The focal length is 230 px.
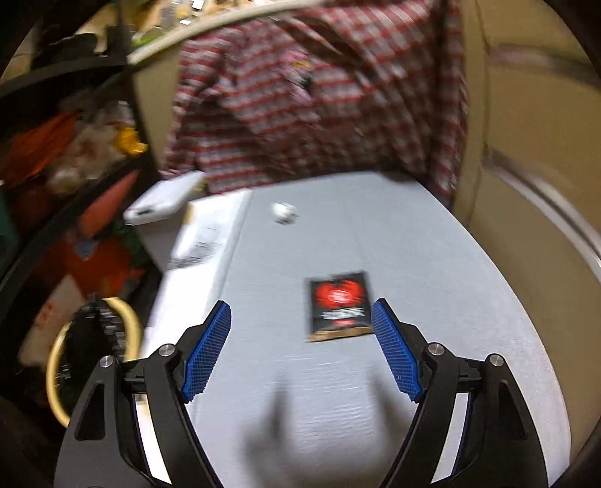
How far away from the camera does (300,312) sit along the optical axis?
24.9cm

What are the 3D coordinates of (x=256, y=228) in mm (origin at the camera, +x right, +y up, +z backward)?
(-77, 31, -395)

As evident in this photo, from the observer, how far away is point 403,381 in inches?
2.68

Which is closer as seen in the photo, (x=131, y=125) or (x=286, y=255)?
(x=286, y=255)

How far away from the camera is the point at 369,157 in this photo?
0.517 meters

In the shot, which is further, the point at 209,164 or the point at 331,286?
the point at 209,164

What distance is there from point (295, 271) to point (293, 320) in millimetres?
75

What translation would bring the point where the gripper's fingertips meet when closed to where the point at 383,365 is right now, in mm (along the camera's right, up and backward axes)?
(77, -75, -57)

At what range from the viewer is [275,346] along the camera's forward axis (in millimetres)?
220

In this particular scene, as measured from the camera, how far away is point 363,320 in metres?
0.226

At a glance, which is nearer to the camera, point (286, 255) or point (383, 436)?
point (383, 436)

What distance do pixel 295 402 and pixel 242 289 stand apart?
159 mm

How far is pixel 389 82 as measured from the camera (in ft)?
1.004

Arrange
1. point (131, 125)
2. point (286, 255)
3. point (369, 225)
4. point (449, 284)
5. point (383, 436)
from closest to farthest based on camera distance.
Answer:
1. point (383, 436)
2. point (449, 284)
3. point (286, 255)
4. point (369, 225)
5. point (131, 125)

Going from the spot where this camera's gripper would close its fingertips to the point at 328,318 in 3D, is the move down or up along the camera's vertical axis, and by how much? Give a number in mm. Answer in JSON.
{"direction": "down", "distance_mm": 40}

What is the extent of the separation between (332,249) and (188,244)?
0.849 feet

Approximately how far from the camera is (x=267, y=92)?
52.3 cm

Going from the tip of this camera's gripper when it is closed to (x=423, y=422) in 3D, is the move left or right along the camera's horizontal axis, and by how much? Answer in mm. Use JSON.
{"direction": "right", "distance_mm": 31}

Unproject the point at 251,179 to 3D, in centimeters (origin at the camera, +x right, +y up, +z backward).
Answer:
(-15.5, 21.4, -69.9)

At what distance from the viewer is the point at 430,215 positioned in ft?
1.184

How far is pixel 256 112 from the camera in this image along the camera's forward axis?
547 mm

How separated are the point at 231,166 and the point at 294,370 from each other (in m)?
0.628

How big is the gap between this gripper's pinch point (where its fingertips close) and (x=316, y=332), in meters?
0.111

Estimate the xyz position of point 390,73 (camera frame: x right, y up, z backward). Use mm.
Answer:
(154, 299, -294)

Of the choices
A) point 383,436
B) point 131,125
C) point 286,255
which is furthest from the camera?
point 131,125

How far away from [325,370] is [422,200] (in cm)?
36.3

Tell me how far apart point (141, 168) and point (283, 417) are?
79.6 cm
